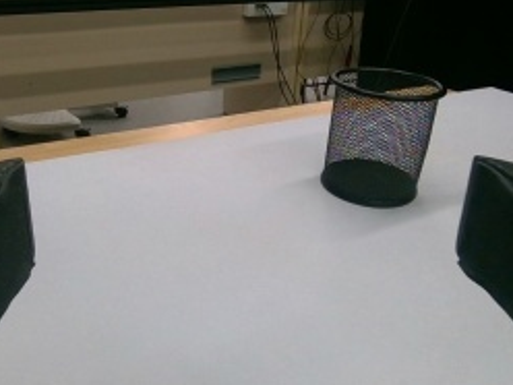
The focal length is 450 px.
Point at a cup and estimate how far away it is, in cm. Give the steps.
Location: (385, 106)
Edge pixels: (330, 132), (428, 142)
Apparent size = √((428 − 330)² + (142 − 132)²) = 99 px
Real size ≈ 7.6 cm
Depth = focal length × real size / apparent size = 450 × 7.6 / 99 = 34.5 cm
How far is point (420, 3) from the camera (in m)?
1.46
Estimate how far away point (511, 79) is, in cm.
142.7
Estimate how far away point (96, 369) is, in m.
0.22
